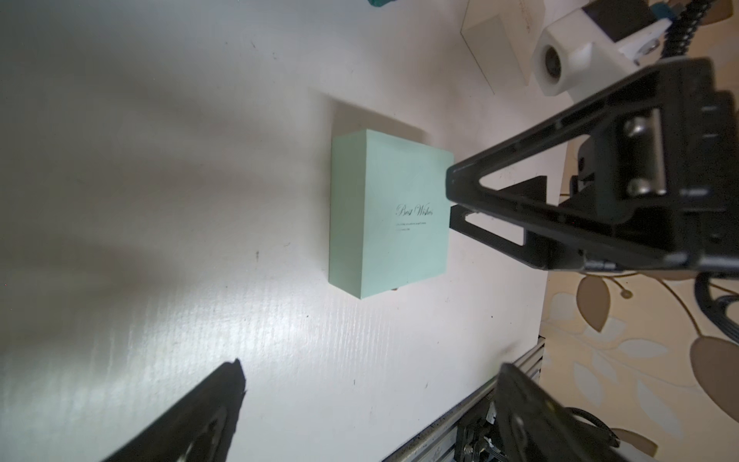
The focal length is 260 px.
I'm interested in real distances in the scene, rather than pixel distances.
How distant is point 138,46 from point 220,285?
10.2cm

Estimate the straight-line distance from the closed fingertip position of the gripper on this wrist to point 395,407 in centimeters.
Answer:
19.1

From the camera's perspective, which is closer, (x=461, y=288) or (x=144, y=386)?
(x=144, y=386)

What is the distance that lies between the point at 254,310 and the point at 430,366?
0.698ft

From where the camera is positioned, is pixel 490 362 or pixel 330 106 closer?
pixel 330 106

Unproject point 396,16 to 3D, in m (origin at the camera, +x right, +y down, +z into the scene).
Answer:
(0.021, -0.148, 0.192)

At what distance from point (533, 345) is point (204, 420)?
25.41 inches

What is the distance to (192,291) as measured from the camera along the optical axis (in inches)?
4.96

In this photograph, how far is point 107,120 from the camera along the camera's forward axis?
0.330 feet

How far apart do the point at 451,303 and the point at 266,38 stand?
0.281 metres

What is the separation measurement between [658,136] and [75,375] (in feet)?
0.815

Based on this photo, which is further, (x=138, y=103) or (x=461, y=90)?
(x=461, y=90)

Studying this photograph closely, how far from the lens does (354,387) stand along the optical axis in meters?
0.209

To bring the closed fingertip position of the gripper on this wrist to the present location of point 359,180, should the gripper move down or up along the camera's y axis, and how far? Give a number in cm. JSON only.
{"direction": "up", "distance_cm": 7.8}

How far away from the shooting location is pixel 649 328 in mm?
502

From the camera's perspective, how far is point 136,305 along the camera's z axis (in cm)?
11.3

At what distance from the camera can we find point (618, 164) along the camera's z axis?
10.9 cm

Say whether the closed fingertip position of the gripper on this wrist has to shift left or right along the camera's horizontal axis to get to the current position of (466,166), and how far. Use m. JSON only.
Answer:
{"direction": "right", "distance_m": 0.054}

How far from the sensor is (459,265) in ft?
0.980

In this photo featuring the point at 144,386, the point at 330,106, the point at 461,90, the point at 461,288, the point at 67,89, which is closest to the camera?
the point at 67,89

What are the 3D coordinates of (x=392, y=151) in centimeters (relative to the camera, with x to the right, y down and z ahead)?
(1.5, -4.6, 16.3)

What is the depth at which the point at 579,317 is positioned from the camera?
580 mm

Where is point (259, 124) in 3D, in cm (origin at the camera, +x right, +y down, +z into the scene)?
(-5.8, -5.2, 13.8)

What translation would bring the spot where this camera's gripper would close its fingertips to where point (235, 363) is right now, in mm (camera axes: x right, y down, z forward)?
(-47, -6, -4)

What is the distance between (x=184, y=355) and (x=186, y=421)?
7.5 cm

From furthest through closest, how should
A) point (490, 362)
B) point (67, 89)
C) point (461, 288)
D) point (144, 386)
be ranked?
1. point (490, 362)
2. point (461, 288)
3. point (144, 386)
4. point (67, 89)

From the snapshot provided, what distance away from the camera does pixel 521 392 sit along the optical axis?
78 mm
